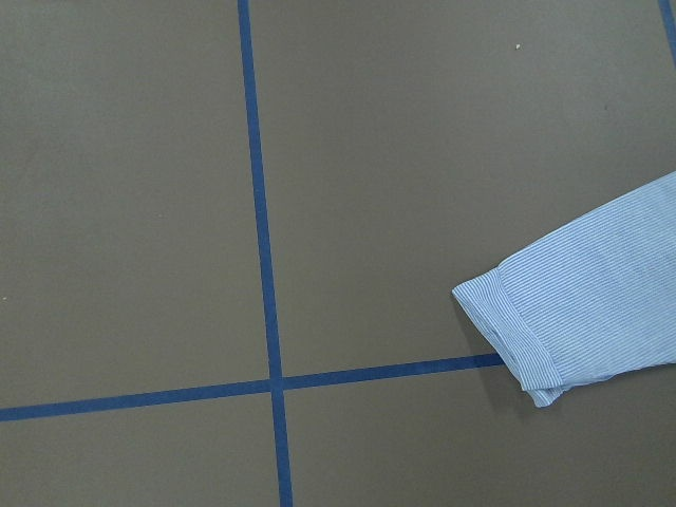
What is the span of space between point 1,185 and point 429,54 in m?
0.396

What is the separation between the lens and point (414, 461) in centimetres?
39.2

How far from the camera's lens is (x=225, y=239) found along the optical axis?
0.419 metres

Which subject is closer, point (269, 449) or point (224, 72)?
point (269, 449)

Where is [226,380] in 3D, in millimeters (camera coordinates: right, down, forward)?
(-91, 101, 400)

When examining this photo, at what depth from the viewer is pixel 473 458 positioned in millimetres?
393

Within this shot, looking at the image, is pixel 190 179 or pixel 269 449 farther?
pixel 190 179

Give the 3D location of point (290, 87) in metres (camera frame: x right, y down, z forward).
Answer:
(-0.043, -0.153, 0.444)

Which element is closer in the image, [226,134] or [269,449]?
[269,449]

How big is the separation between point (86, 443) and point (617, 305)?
0.450m

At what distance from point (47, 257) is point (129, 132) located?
0.419 feet

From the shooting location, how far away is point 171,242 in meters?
0.418

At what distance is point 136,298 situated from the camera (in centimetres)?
40.9

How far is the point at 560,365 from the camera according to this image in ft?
1.273

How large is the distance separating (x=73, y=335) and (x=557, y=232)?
41.6 cm

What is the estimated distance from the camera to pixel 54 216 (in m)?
0.420

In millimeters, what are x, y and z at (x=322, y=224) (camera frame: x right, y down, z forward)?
(-14, -28, 423)

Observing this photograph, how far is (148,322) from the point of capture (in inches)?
16.00

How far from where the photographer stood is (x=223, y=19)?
454mm

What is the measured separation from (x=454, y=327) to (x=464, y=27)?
0.910 ft

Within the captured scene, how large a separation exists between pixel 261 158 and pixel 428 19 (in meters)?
0.205
